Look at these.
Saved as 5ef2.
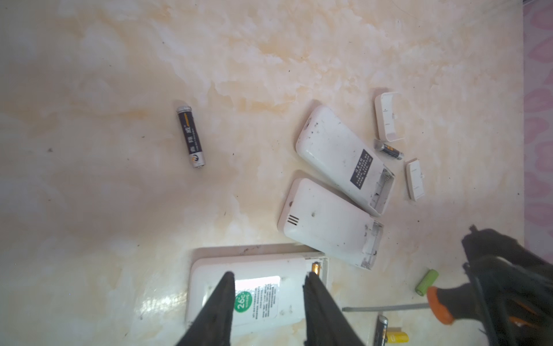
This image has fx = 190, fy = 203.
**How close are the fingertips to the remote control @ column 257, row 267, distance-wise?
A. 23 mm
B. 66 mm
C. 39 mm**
B

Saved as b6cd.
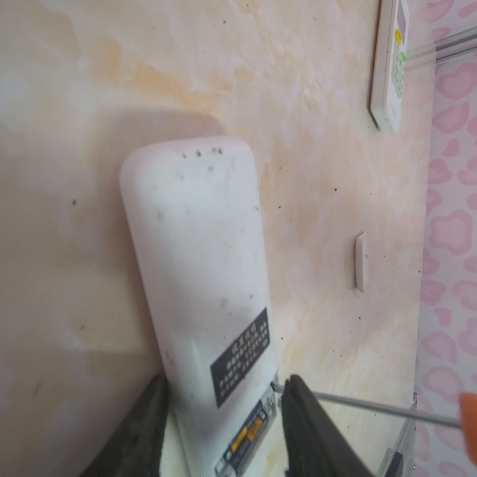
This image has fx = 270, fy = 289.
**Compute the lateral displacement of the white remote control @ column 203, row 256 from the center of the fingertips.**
left 5 mm

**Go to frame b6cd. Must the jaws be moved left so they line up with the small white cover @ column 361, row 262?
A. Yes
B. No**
B

